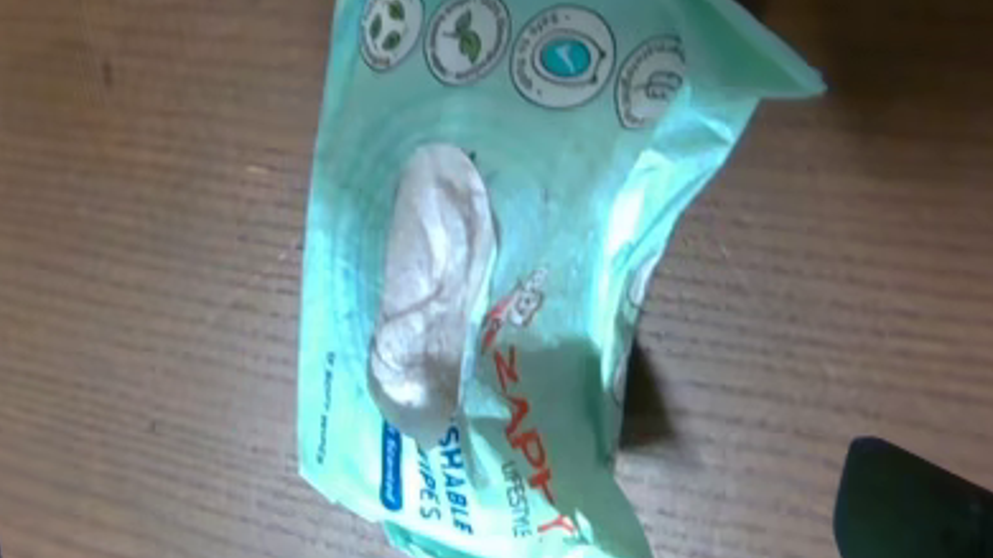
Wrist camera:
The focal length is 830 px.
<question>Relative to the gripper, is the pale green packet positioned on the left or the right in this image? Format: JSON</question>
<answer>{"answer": "right"}</answer>
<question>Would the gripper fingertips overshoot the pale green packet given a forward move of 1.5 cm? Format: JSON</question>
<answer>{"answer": false}</answer>
